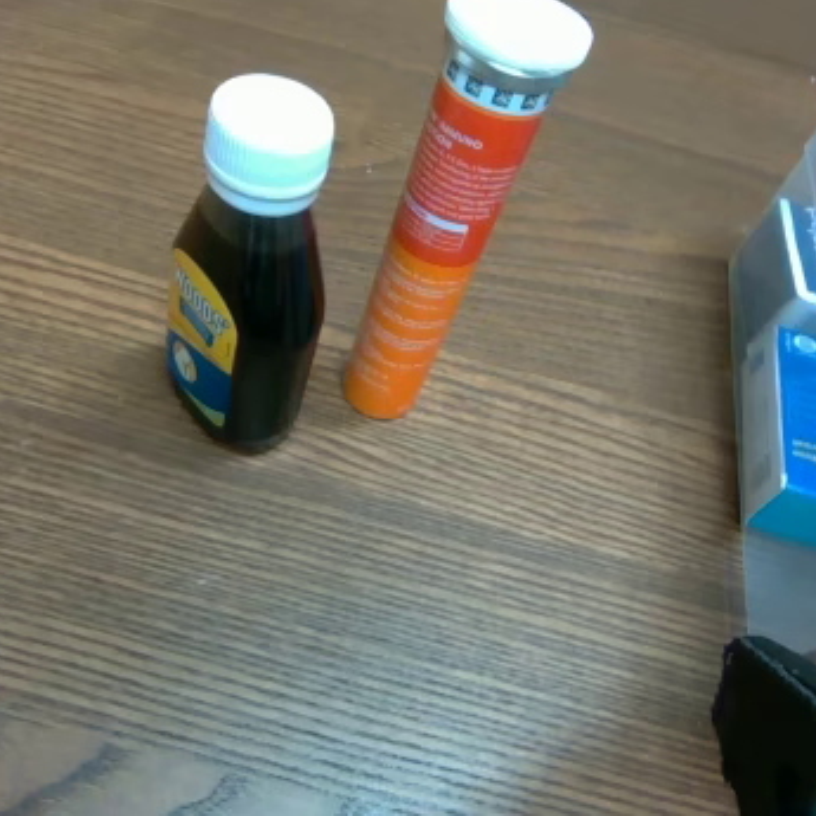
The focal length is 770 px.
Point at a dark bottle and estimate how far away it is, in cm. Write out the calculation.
Position in the image: (247, 282)
Opposite edges: (176, 258), (317, 265)
Apparent span = √((317 - 176)² + (265 - 258)²) = 141 px
Actual span ≈ 3.9 cm
Depth = focal length × actual span / apparent span = 770 × 3.9 / 141 = 21.3 cm
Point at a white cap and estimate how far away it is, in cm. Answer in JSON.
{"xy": [268, 138], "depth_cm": 17.2}
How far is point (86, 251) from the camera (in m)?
0.293
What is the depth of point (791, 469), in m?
0.254
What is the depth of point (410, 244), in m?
0.214
